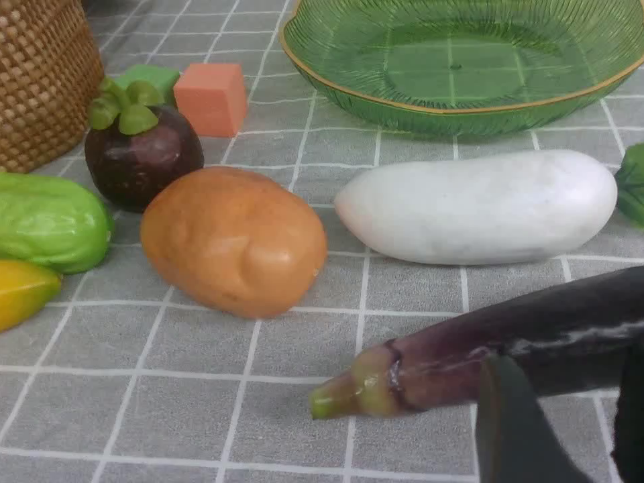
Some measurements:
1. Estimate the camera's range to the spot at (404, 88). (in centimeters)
~44.8cm
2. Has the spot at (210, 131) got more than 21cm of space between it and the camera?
yes
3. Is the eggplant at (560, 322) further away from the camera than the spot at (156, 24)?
no
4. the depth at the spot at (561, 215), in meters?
~0.263m
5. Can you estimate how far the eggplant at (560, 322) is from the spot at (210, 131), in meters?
~0.273m
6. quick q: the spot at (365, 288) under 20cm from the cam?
no
